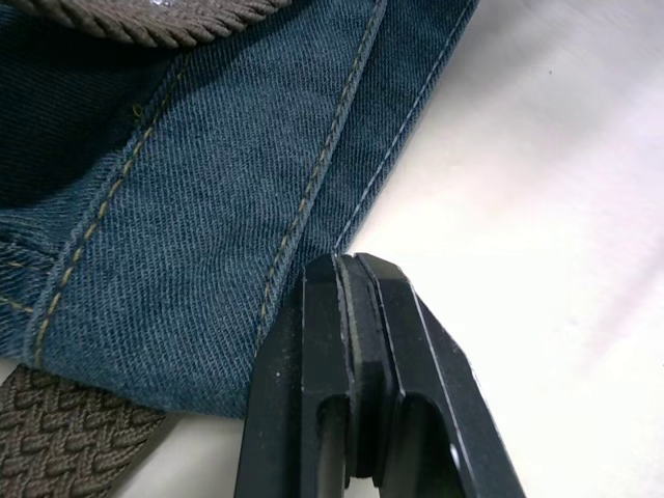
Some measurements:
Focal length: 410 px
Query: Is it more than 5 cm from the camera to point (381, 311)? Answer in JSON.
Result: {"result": true}
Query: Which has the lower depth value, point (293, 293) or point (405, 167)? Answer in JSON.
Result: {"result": "point (293, 293)"}
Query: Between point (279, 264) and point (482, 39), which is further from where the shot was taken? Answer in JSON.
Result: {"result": "point (482, 39)"}
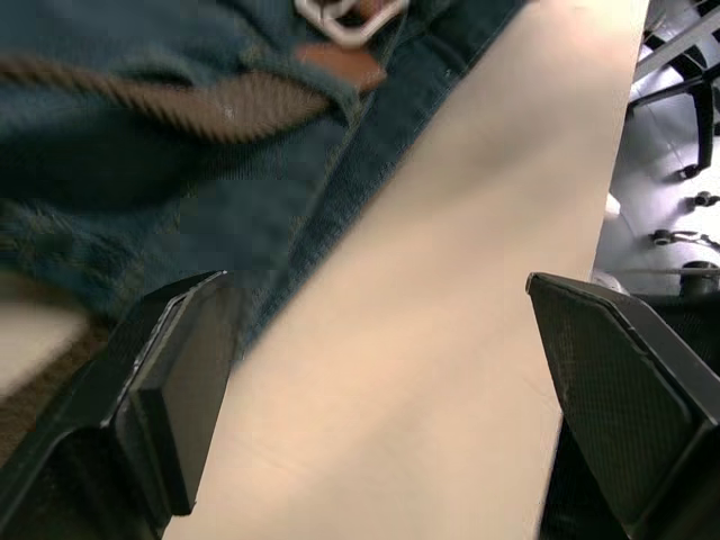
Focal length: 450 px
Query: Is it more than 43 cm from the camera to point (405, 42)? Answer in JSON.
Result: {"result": false}
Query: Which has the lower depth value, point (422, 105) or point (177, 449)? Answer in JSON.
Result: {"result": "point (177, 449)"}
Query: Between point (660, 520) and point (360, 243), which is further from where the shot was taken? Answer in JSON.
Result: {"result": "point (360, 243)"}
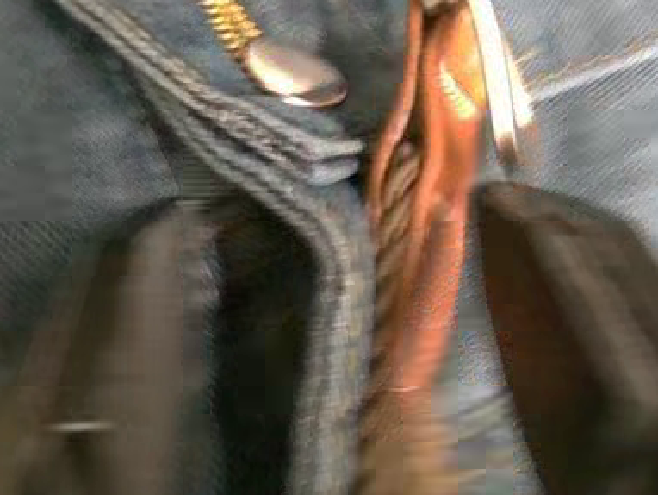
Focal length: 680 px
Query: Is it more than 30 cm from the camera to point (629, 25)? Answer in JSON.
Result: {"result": false}
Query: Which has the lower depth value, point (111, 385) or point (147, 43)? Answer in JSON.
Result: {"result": "point (111, 385)"}
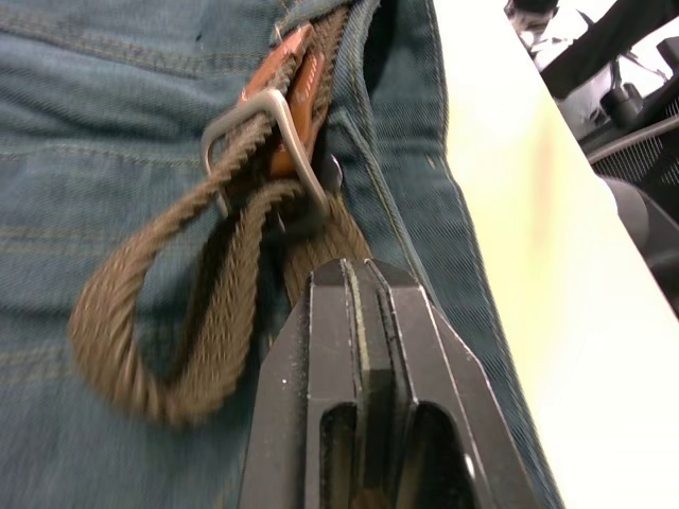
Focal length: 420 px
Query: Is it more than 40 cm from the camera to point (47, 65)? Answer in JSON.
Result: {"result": false}
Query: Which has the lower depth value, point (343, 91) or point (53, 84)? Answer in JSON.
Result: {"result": "point (343, 91)"}
